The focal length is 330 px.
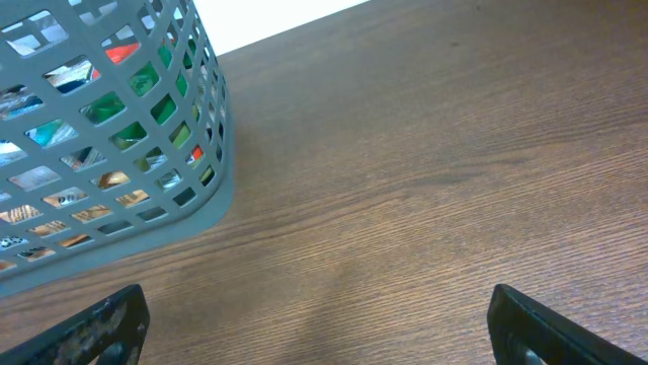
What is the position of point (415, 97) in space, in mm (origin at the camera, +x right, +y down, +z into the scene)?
(101, -89, 351)

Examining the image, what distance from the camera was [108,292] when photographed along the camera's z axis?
0.957 ft

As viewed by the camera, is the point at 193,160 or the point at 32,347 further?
the point at 193,160

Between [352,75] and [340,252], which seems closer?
[340,252]

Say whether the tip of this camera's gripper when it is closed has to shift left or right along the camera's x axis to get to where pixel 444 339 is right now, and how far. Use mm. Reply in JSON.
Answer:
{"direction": "right", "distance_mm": 74}

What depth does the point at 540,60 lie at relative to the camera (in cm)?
33.4

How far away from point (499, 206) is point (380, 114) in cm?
15.6

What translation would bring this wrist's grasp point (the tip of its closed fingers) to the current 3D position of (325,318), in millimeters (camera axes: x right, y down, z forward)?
(3, 59, 128)

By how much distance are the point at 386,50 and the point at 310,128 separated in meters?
0.164

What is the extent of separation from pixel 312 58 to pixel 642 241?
406mm

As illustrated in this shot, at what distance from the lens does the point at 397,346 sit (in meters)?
0.200

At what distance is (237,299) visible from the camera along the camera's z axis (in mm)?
251

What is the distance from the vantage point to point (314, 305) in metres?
0.231

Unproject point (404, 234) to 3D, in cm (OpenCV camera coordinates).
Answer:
(6.3, 4.0, 24.8)

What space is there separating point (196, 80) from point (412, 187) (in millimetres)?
212

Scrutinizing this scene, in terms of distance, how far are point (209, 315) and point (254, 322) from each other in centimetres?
4.0

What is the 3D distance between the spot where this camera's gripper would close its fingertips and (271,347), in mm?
151

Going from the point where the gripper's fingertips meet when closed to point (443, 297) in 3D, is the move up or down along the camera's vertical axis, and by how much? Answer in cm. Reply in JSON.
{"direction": "down", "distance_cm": 4.0}

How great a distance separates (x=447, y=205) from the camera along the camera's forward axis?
0.833 feet

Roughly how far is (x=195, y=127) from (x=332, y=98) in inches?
6.92

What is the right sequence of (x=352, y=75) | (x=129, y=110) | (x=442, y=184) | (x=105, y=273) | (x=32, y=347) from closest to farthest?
(x=32, y=347)
(x=129, y=110)
(x=442, y=184)
(x=105, y=273)
(x=352, y=75)

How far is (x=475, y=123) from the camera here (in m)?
0.302

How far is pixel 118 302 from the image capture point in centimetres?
7.9

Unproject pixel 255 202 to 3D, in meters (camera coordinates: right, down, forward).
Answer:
(-0.062, 0.020, 0.314)

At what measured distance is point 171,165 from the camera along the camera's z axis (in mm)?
255

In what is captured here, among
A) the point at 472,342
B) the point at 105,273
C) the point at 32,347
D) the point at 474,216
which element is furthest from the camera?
the point at 105,273
